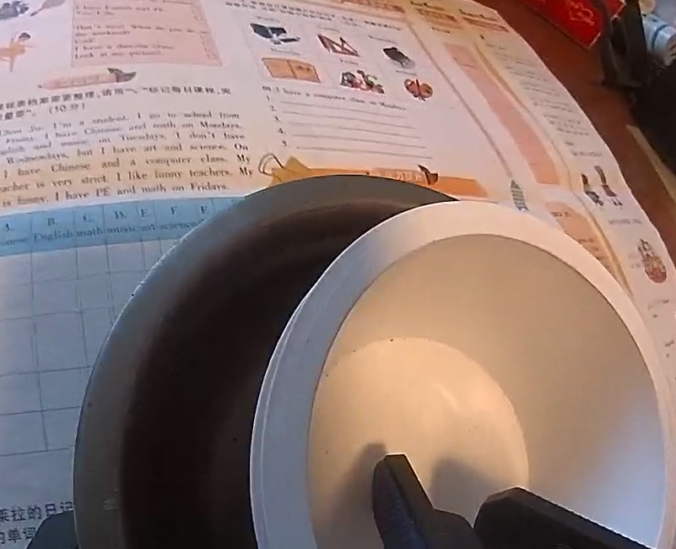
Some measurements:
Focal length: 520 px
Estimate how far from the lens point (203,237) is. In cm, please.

That's 10.6 centimetres.

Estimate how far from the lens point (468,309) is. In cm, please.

That's 12.8 centimetres.

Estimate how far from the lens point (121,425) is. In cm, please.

That's 8.4 centimetres.

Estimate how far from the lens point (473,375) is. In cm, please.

That's 14.2 centimetres.

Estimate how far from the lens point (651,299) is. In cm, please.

That's 26.7 centimetres.

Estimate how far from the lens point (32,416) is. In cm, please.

That's 11.2 centimetres.

